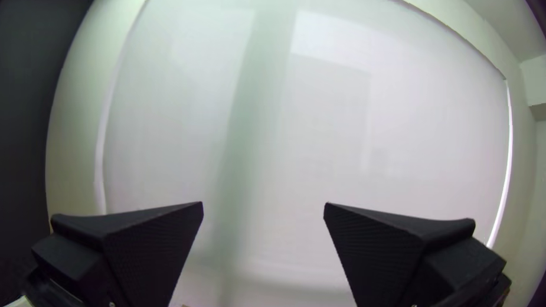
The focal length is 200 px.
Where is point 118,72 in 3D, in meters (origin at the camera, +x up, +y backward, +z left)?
(0.303, -0.548, 0.566)

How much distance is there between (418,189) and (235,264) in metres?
0.627

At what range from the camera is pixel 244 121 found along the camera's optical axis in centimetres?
54.0

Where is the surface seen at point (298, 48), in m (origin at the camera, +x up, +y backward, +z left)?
(0.304, -0.533, -0.076)

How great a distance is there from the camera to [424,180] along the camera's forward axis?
53.0 centimetres

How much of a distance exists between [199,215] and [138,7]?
0.953 meters

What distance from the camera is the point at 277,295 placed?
53.9cm

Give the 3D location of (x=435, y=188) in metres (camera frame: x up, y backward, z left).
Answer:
(-0.115, -0.529, -0.561)

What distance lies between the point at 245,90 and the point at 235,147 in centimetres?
16.1

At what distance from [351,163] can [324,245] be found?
250mm

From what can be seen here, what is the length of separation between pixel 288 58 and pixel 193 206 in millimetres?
541

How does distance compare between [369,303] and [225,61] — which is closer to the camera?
[369,303]

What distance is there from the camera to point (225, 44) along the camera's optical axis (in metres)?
0.539

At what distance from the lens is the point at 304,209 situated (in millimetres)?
540

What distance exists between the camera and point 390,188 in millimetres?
533

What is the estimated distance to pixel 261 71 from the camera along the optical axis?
0.538 m

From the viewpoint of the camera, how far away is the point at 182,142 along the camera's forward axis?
0.542 m

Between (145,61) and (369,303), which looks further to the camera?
(145,61)

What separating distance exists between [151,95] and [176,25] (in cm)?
26.7

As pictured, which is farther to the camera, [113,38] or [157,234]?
[113,38]

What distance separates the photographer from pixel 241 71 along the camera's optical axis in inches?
21.20
